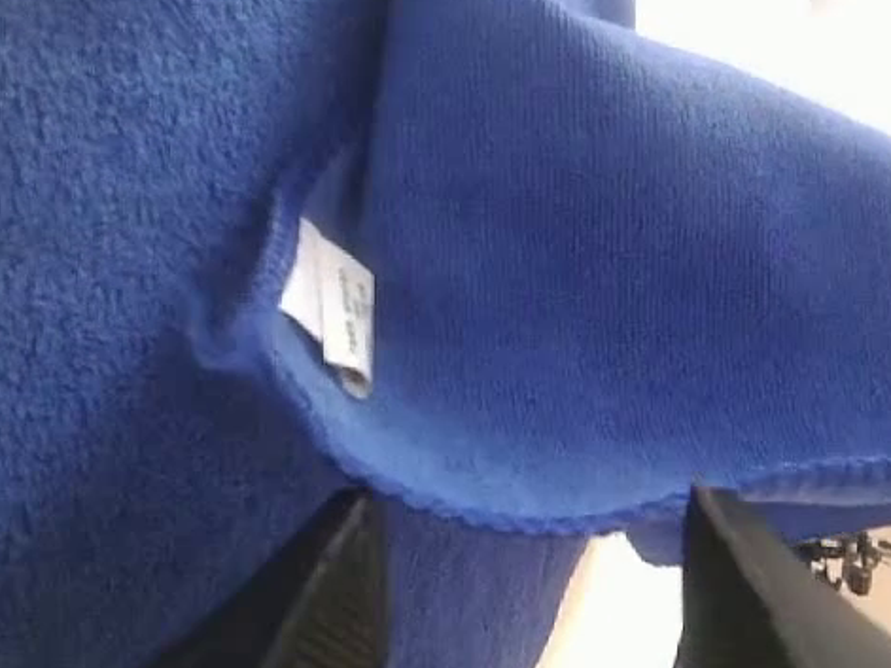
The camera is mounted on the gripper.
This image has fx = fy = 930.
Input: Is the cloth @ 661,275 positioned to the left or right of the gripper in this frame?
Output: Right
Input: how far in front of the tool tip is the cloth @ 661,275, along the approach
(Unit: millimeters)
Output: 39 mm
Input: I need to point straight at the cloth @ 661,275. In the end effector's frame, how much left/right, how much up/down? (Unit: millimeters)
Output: Right 21 mm and up 25 mm
